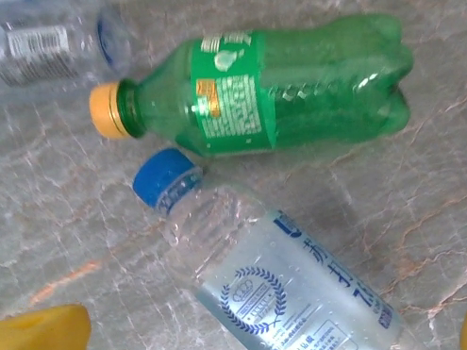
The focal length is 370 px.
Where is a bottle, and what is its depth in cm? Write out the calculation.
Location: (341, 349)
Edge pixels: (229, 331), (316, 241)
Span in pixels = √((316 − 229)² + (331 − 241)²) = 125 px
Actual span ≈ 5.5 cm
Depth = focal length × actual span ÷ span in pixels = 370 × 5.5 ÷ 125 = 16.3 cm
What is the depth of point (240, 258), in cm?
16.0
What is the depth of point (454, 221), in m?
0.20
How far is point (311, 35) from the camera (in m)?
0.17
